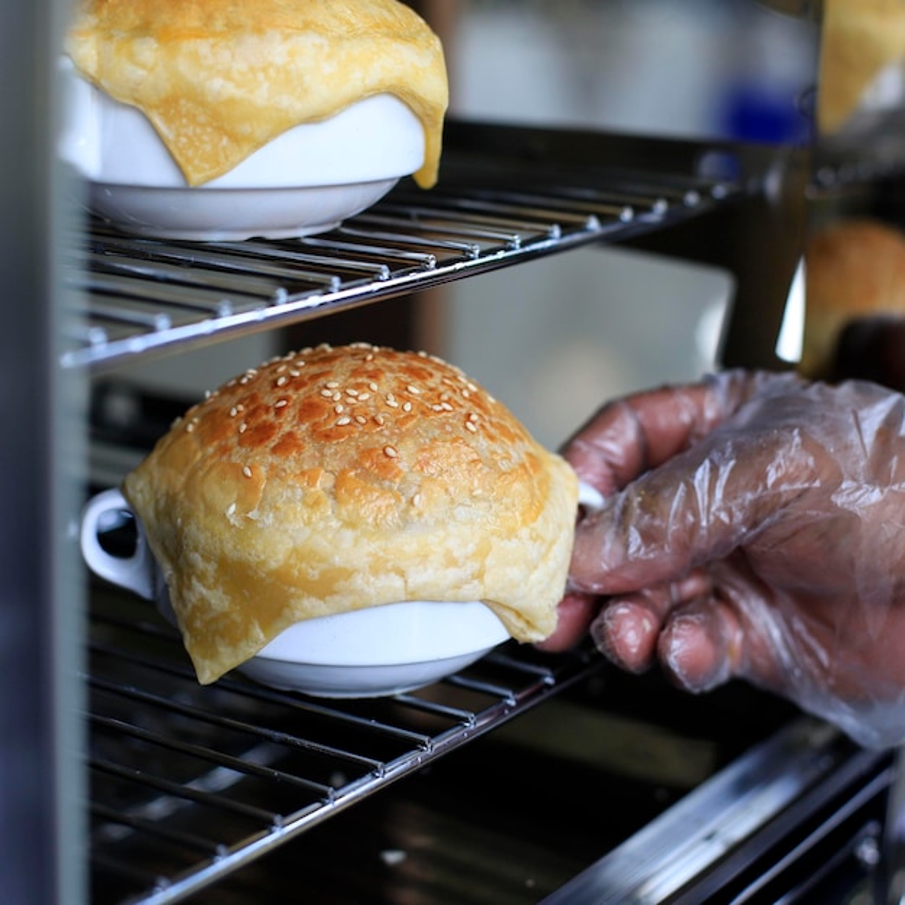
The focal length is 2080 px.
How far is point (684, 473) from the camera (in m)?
0.617
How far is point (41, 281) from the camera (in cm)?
42.8
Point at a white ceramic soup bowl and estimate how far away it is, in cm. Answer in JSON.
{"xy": [323, 636], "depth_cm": 54.8}
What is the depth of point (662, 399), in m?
0.674
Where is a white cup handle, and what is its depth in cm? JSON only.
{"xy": [110, 563], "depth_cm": 57.9}
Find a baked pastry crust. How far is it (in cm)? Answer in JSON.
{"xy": [349, 500], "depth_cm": 54.0}
